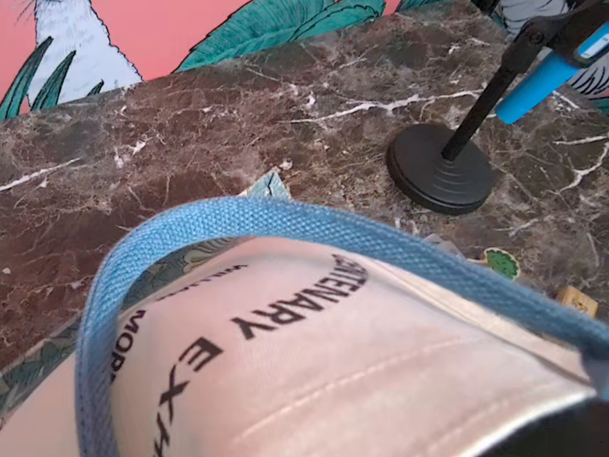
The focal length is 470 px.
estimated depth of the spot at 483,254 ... 53 cm
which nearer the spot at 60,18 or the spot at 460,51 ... The spot at 60,18
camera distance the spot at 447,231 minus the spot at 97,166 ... 9 cm
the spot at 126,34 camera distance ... 49 cm
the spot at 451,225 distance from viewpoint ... 54 cm
